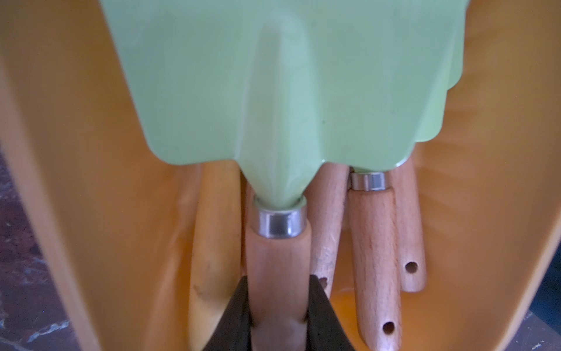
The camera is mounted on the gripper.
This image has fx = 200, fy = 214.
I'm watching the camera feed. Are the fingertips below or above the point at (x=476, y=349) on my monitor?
above
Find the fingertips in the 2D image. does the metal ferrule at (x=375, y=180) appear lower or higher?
higher
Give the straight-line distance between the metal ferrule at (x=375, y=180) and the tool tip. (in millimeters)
approx 66 mm
